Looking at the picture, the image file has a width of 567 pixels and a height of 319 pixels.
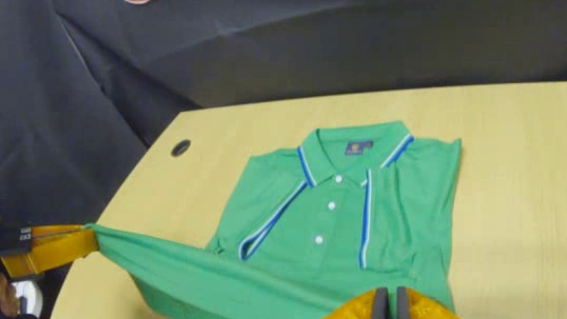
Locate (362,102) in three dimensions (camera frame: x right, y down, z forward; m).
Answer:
(0.140, -0.117, 0.595)

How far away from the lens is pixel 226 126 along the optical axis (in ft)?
2.420

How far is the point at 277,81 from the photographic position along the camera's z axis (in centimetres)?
67.7

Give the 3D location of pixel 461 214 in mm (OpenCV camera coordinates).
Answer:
(195, 73, 338)

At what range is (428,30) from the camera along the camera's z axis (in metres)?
0.452

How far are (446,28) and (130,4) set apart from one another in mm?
693

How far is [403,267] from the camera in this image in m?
0.316

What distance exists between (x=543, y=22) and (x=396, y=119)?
0.294 metres

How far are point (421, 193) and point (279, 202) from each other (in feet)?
0.634

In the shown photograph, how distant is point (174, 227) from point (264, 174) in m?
0.188

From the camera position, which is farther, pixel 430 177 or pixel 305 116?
pixel 305 116

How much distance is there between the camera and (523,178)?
0.327 meters

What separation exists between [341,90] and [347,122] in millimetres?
104

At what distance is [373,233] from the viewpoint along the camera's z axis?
0.363 metres

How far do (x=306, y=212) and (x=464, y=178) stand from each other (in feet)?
0.687

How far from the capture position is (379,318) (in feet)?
0.352

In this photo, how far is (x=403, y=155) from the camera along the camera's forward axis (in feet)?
1.467

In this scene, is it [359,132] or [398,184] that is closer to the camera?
[398,184]

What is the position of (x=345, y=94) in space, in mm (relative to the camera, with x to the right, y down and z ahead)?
(116, -143, 637)

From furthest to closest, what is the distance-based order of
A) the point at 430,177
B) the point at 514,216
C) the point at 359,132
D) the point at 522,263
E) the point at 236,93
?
1. the point at 236,93
2. the point at 359,132
3. the point at 430,177
4. the point at 514,216
5. the point at 522,263

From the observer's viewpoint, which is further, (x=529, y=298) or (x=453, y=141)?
(x=453, y=141)

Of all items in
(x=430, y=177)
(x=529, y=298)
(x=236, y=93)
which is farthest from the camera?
(x=236, y=93)

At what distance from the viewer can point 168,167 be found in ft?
2.332
